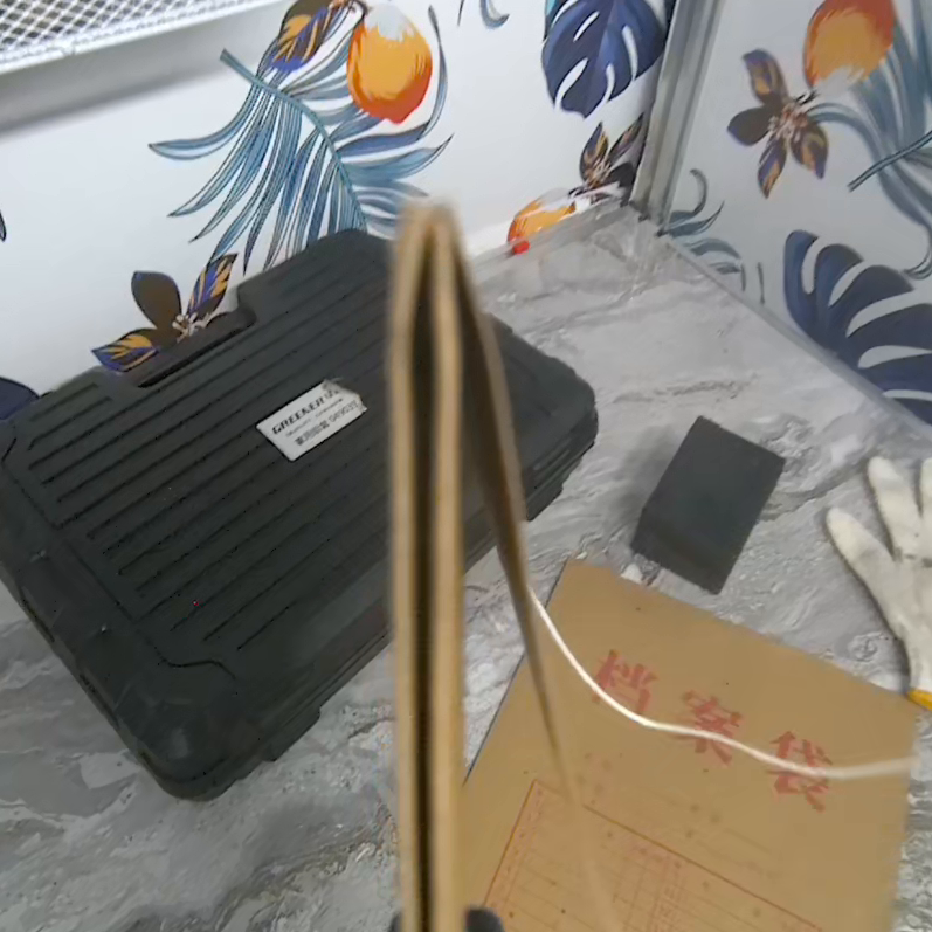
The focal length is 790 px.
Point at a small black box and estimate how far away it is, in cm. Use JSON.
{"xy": [716, 485], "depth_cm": 55.5}
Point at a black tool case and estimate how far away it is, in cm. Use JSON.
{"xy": [193, 559], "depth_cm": 45.3}
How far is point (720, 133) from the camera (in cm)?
78.5
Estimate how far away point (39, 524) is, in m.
0.460
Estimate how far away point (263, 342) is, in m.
0.560
